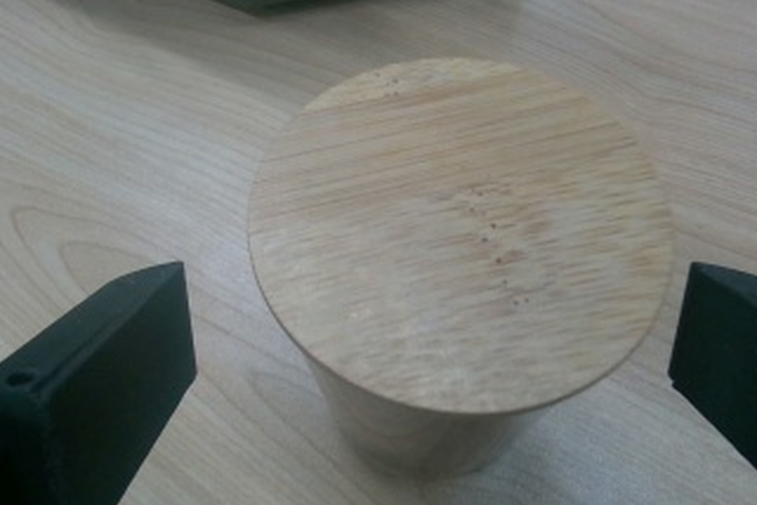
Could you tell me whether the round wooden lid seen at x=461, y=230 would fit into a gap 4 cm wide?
no
